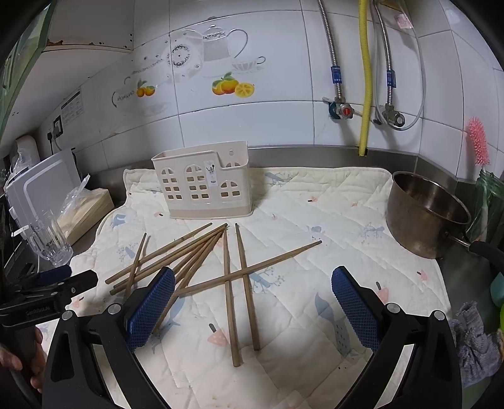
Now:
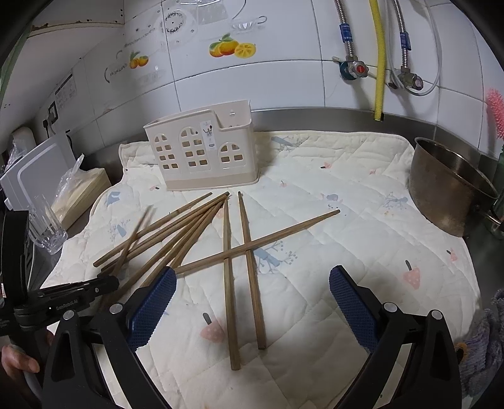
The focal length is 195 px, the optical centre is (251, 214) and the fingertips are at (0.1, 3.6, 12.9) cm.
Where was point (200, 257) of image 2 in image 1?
[204, 280]
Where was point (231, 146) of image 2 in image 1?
[230, 183]
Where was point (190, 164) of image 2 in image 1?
[193, 196]
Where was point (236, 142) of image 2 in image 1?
[234, 180]
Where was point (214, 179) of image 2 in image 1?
[214, 211]
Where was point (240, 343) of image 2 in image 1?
[240, 346]
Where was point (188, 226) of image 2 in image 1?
[193, 253]
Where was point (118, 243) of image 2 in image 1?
[128, 263]
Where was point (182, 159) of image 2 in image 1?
[186, 192]
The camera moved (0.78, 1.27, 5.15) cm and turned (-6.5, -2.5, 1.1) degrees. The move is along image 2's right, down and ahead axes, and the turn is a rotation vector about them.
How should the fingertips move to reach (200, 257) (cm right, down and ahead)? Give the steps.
Same point in image 1: (204, 280)
Lens distortion: small
Without the rotation = (204, 280) rotated by (6.5, 2.5, -1.1) degrees = (215, 256)
Shift in x = 215 − 200 = 15 px
Pixels from centre = 215 − 251 = -36 px
Depth = (focal length × move right − pixels from centre × move ahead) ÷ shift = (195 × 0.78 − (-36) × 5.15) ÷ 15 = (152.1 − (-185.4)) ÷ 15 = 337.5 ÷ 15 = 22.5 cm
Right of the camera ≈ -6.2 cm
Down from the camera ≈ 5.3 cm
From the fingertips = (right, down, depth) − fingertips = (-6.2, 5.3, 22.5) − (0.1, 3.6, 12.9) = (-6.3, 1.7, 9.6) cm
Would the fingertips close on that exact spot? no
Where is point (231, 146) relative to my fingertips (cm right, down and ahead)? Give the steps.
Same point in image 1: (230, 183)
Lens distortion: too large to triangulate
Depth by eye ≈ 30.0 cm
Right of the camera ≈ -3.1 cm
Down from the camera ≈ -10.9 cm
From the fingertips = (right, down, depth) − fingertips = (-3.1, -10.9, 30.0) − (0.1, 3.6, 12.9) = (-3.2, -14.5, 17.1) cm
Would the fingertips close on that exact spot? no
